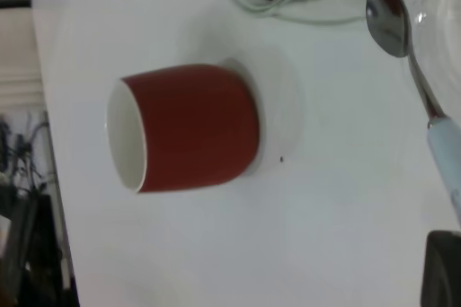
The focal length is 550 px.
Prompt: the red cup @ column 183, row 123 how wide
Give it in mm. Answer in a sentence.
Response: Measured across, the red cup @ column 183, row 123 comes to 112 millimetres.

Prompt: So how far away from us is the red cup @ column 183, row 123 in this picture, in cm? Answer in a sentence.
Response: The red cup @ column 183, row 123 is at a depth of 35.6 centimetres.

